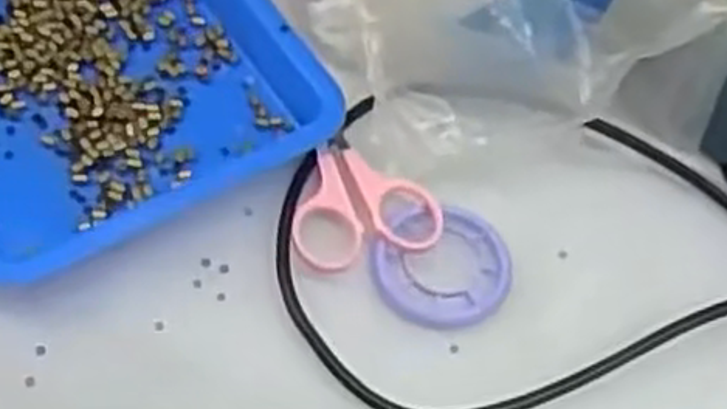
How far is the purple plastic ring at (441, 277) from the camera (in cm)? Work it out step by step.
Endpoints: (368, 267), (512, 267)
Actual size ≈ 5.9 cm
Size in the image = 512 - 368 = 144 px
Focal length ≈ 1120 px
Distance from the camera = focal length · actual size / size in the image = 1120 · 5.9 / 144 = 45.9 cm
